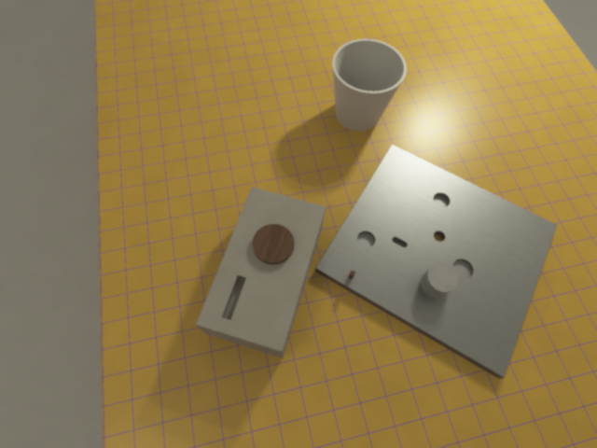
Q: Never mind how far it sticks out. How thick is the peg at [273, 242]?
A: 42 mm
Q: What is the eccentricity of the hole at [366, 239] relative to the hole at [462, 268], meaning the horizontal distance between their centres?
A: 112 mm
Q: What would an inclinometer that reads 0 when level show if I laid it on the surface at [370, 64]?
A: 81°
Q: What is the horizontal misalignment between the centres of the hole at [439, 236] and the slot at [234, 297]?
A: 242 mm
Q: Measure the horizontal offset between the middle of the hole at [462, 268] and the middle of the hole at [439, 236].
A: 44 mm
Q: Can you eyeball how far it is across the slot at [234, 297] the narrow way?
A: 9 mm
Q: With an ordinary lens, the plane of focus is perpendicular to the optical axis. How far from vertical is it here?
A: 65°
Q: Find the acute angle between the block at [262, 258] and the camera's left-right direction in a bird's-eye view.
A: 73°
